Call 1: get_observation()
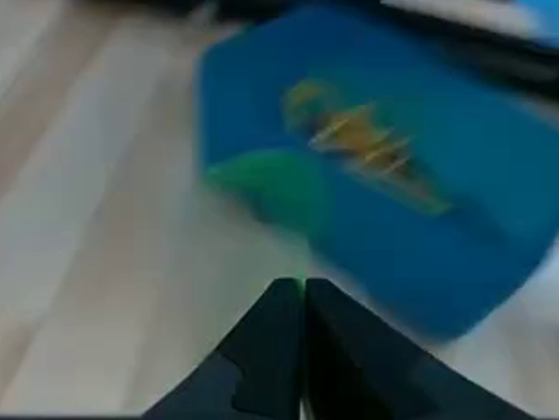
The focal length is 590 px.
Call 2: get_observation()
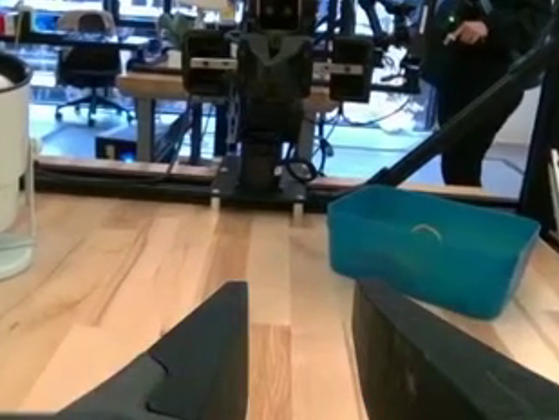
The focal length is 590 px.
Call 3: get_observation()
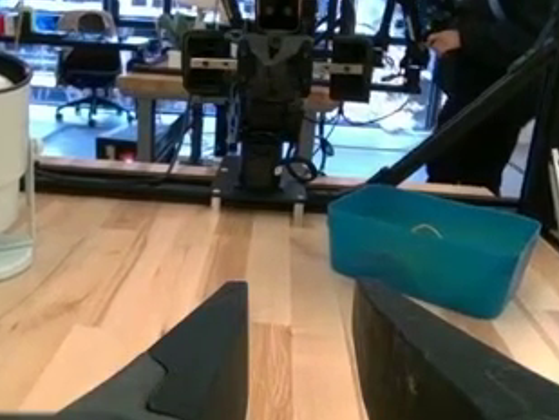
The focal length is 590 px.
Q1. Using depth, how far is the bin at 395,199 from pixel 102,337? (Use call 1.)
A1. about 0.134 m

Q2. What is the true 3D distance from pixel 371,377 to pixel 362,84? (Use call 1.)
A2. about 0.317 m

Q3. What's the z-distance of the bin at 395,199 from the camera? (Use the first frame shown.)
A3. about 0.246 m

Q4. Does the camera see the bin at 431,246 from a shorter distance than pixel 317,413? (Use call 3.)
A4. no

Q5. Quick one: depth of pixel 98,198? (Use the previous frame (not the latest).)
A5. about 0.767 m

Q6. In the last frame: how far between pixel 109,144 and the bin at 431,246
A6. about 2.485 m

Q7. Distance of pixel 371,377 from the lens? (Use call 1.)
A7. about 0.069 m

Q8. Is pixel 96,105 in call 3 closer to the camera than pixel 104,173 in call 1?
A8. no

